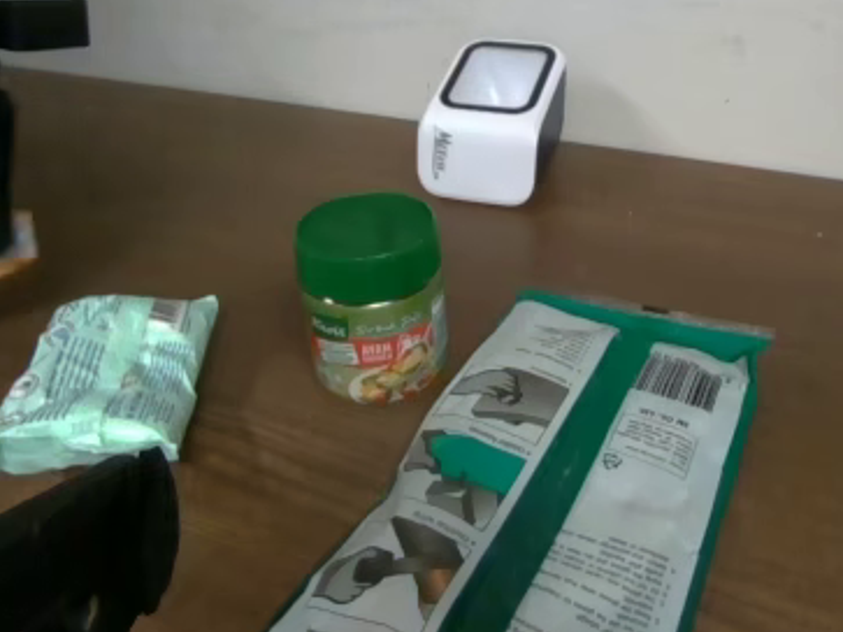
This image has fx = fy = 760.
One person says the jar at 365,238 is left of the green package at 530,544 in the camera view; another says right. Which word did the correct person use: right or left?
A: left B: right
A
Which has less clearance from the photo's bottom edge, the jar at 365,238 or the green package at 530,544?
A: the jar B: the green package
B
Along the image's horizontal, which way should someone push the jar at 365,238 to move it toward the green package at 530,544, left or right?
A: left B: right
B
